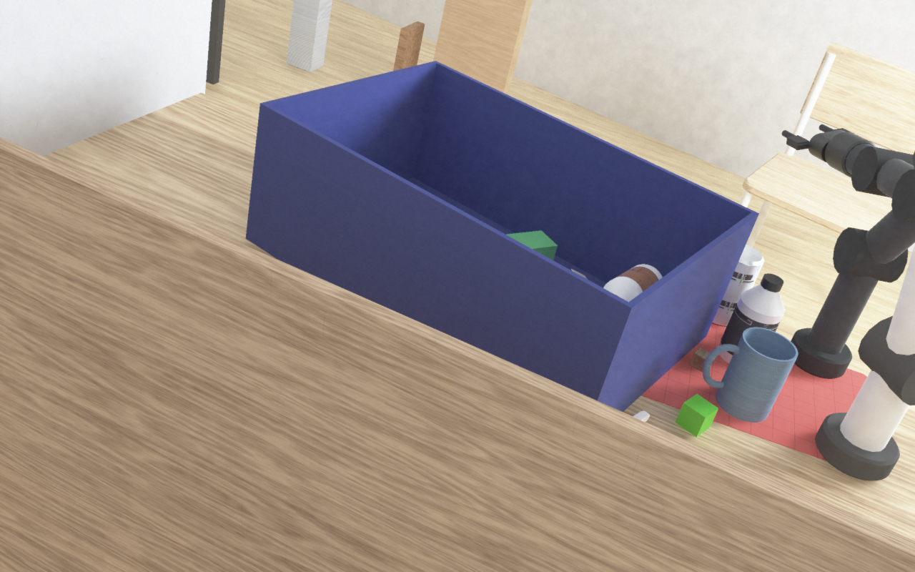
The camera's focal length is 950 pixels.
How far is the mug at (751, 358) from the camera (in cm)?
132.6
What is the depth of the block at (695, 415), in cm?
124.9
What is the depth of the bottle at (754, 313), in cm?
131.4
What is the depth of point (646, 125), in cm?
441.4
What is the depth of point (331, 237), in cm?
132.2
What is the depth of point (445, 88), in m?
1.612
